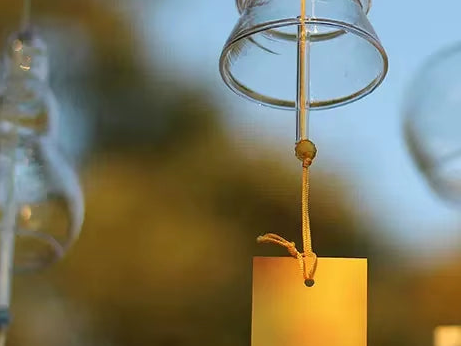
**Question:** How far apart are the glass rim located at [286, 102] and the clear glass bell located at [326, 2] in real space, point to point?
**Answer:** Estimated: 53mm.

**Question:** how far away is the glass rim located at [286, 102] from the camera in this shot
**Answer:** It's 619mm away.

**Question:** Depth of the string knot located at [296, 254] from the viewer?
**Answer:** Its depth is about 542mm.

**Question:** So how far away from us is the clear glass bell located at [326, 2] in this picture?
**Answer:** About 592mm.

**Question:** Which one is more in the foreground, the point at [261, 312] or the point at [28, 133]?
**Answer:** Going with the point at [261, 312].

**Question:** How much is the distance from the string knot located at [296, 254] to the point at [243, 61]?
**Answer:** Estimated: 124mm.

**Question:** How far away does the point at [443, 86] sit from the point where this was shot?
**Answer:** 810mm, roughly.

